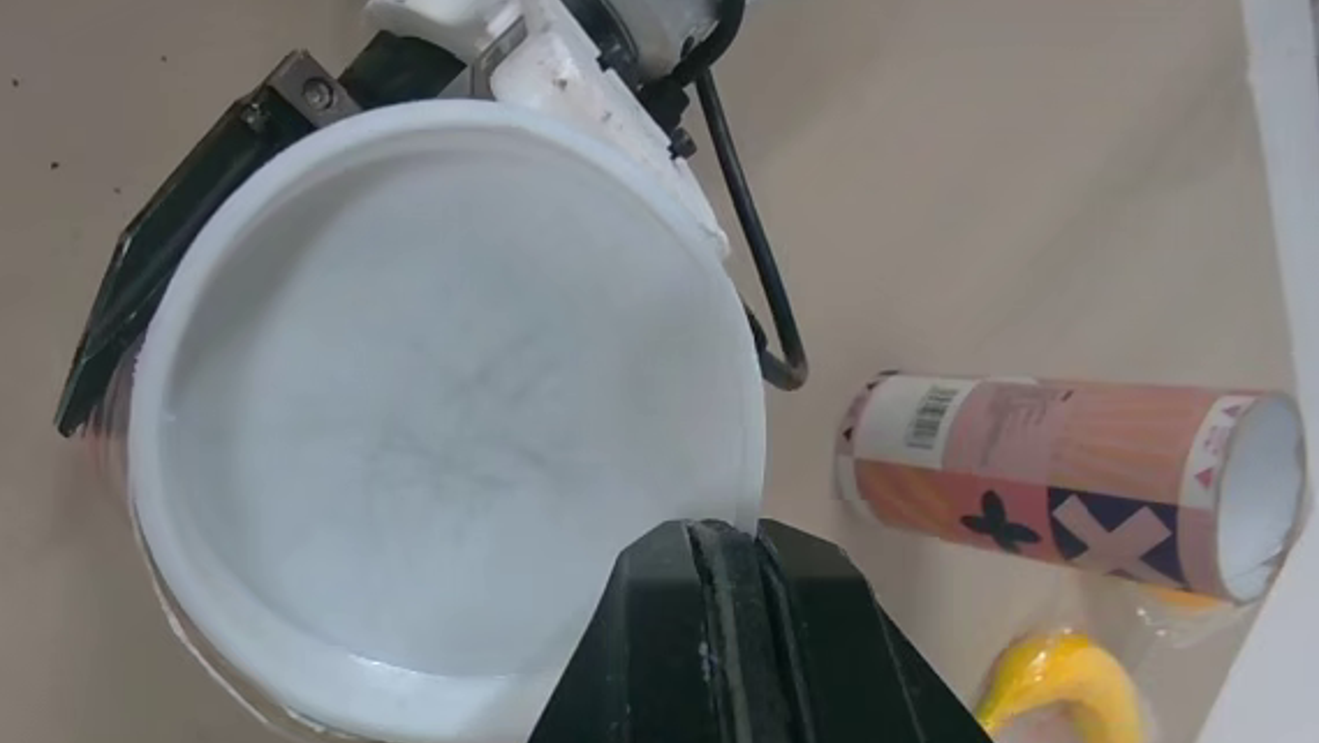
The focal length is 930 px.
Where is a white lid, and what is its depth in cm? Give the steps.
Position in the image: (450, 357)
Opposite edges: (201, 632), (669, 197)
Apparent span = √((669 − 201)² + (632 − 197)²) = 639 px
Physical span ≈ 6.5 cm
Distance from the camera = focal length × physical span / apparent span = 930 × 6.5 / 639 = 9.5 cm
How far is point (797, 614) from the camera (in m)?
0.07
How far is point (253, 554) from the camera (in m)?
0.10
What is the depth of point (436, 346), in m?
0.10
